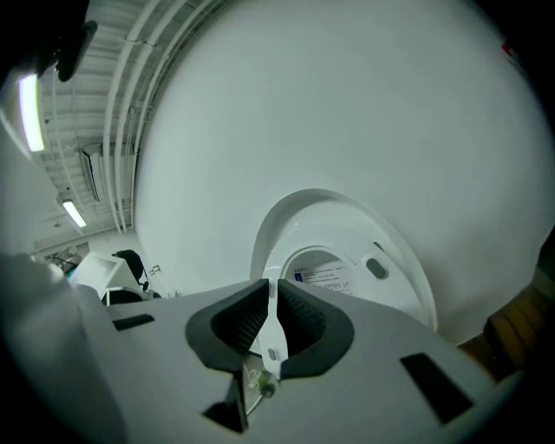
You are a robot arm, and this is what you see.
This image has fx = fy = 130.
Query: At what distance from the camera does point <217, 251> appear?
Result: 19.4 inches.
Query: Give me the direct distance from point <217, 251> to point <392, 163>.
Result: 24.0 inches.
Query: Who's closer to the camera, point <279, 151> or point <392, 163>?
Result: Point <392, 163>.
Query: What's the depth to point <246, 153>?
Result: 14.9 inches.
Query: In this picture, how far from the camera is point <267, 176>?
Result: 14.0 inches.
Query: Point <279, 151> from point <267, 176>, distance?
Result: 3.0 inches.
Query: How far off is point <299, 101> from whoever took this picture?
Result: 10.9 inches.
